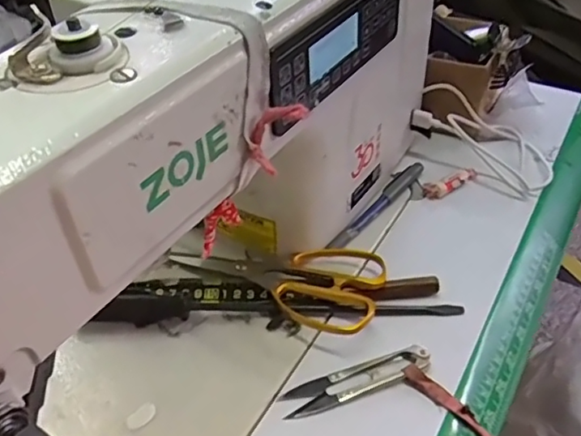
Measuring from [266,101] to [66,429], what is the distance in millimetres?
239

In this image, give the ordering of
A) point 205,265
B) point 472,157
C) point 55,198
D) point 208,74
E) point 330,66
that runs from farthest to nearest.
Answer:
point 472,157 > point 205,265 > point 330,66 > point 208,74 > point 55,198

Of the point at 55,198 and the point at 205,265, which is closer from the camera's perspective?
the point at 55,198

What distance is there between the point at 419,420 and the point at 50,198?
0.854 ft

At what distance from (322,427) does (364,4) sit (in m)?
0.27

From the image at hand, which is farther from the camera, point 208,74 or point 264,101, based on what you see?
point 264,101

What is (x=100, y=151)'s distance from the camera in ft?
0.75

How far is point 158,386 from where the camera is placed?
1.244ft

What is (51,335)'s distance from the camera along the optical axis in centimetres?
24.3

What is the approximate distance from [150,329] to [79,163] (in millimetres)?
218

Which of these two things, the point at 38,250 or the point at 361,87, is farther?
the point at 361,87

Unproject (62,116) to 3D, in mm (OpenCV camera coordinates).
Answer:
(-91, -40, 227)

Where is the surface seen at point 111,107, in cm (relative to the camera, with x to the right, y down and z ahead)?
(-7.3, -4.5, 23.3)

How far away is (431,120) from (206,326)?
27.5cm

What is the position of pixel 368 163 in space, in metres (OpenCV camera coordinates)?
(0.064, -0.045, 0.477)

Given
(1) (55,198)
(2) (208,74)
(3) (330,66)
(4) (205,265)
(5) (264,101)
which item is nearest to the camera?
(1) (55,198)

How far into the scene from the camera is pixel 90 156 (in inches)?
8.83

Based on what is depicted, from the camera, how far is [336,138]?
0.41 m

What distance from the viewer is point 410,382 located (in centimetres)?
37.6

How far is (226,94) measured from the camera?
0.28 meters

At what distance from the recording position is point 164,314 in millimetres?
419

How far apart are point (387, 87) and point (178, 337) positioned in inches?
9.94

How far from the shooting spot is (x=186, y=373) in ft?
1.27
